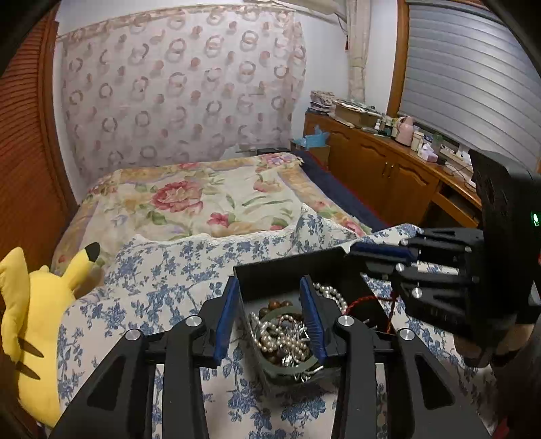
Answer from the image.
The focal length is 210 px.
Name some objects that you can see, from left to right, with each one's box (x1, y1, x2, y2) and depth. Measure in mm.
1. floral blanket: [52, 153, 370, 274]; 948 mm
2. black box: [234, 247, 388, 394]; 229 mm
3. pearl bracelet: [250, 283, 348, 367]; 169 mm
4. green bangle: [255, 306, 317, 378]; 154 mm
5. cardboard box: [290, 142, 331, 170]; 1734 mm
6. wooden cabinet: [329, 139, 389, 212]; 1490 mm
7. cardboard box: [334, 103, 380, 128]; 1389 mm
8. wooden cabinet: [380, 151, 439, 225]; 1142 mm
9. pink thermos: [395, 116, 415, 147]; 1201 mm

